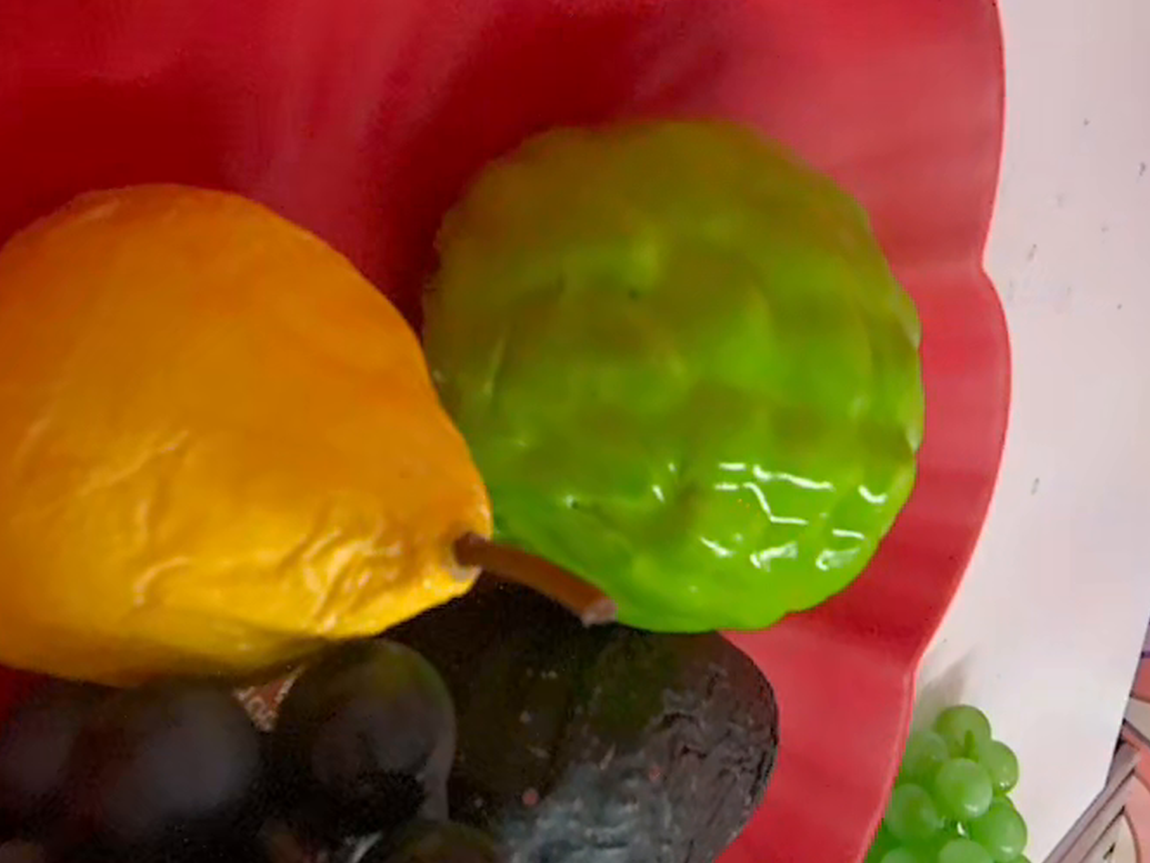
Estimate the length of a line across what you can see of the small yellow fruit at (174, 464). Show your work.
Real span ≈ 4.8 cm
Opposite edges: (58, 210), (269, 670)
Span in pixels = √((269 - 58)² + (670 - 210)²) = 506 px
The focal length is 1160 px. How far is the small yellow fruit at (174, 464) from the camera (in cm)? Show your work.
Distance from the camera = focal length · real span / span in pixels = 1160 · 4.8 / 506 = 11.0 cm
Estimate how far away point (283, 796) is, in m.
0.11
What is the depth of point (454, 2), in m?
0.15
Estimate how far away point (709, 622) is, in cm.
17.3
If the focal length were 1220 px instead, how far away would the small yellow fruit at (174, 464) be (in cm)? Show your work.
Distance from the camera = focal length · real span / span in pixels = 1220 · 4.8 / 506 = 11.6 cm
